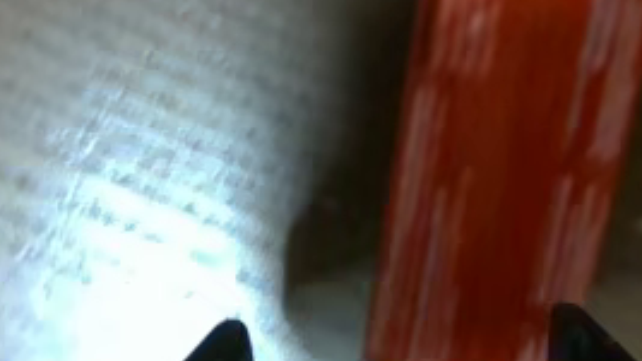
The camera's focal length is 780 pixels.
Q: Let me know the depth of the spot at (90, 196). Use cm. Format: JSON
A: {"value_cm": 11.1}
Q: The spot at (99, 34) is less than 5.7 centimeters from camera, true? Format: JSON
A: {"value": false}
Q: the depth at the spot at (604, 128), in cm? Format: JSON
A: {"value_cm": 9.0}
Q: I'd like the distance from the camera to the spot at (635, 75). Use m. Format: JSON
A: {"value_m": 0.089}
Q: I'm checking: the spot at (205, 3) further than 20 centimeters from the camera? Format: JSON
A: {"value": false}
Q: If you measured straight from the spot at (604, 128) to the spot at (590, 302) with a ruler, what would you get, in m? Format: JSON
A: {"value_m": 0.030}
